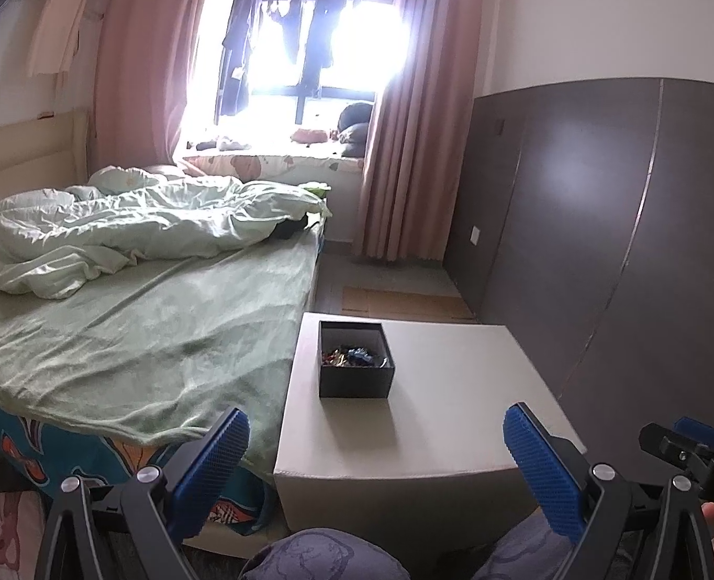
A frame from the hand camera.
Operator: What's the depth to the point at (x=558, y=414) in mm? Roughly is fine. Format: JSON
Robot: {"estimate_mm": 427}
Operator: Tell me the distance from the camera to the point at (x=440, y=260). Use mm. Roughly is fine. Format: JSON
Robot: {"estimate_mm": 2129}
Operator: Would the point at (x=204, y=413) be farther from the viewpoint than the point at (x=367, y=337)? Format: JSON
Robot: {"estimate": false}
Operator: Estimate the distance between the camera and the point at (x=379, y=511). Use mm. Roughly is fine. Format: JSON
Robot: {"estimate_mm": 360}
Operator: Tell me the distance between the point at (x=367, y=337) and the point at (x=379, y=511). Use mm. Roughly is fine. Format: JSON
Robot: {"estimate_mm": 281}
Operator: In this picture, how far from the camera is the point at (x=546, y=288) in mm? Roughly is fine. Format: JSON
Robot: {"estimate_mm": 1020}
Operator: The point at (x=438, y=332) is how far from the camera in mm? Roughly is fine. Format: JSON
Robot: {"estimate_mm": 636}
